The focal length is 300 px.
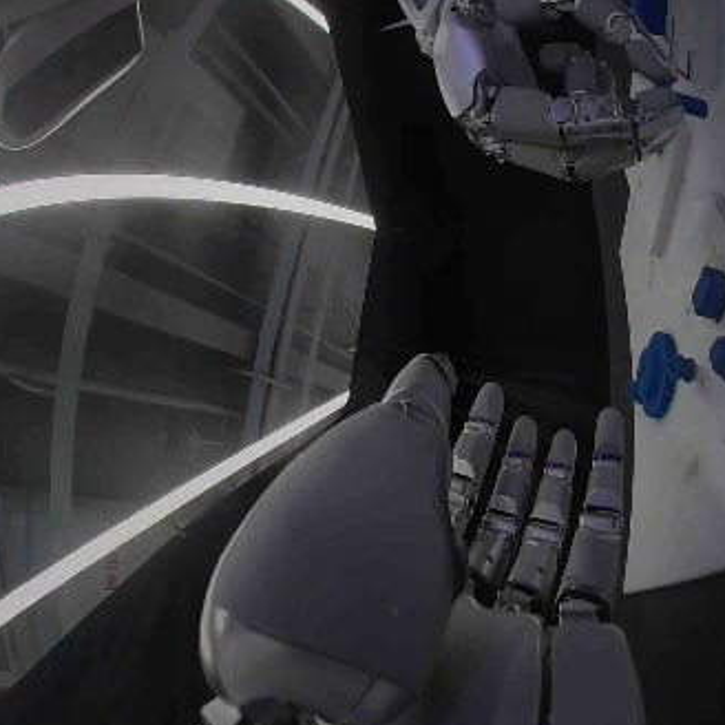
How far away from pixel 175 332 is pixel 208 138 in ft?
3.944

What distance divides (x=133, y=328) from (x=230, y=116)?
1479 mm

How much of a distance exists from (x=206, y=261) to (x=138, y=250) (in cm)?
53.2

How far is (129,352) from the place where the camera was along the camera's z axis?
69.03 inches

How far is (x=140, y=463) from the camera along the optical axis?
6.371 feet

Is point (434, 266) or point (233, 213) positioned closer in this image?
point (434, 266)

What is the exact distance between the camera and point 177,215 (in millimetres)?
1840

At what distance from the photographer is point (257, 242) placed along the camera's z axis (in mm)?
2417

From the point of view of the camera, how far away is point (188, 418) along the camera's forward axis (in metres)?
2.228

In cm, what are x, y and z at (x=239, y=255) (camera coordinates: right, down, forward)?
(-99.5, -71.0, 231.5)

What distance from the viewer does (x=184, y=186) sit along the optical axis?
1217mm

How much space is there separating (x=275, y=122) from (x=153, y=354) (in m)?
1.794

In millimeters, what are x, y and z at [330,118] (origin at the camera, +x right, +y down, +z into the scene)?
(-299, -1710, 2346)

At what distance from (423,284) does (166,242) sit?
172.7 cm

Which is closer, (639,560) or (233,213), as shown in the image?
(639,560)

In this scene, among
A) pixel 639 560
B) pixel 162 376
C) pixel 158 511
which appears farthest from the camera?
pixel 162 376

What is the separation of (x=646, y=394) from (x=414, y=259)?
1.491 metres

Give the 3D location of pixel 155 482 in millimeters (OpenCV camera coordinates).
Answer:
(-1703, 730, 2054)

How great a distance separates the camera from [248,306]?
2.464 meters

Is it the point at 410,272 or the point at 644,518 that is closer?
the point at 644,518

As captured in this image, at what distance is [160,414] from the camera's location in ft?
6.689

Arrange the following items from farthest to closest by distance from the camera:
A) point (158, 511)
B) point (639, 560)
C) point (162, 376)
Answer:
point (162, 376) → point (158, 511) → point (639, 560)

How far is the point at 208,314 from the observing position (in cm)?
218.7
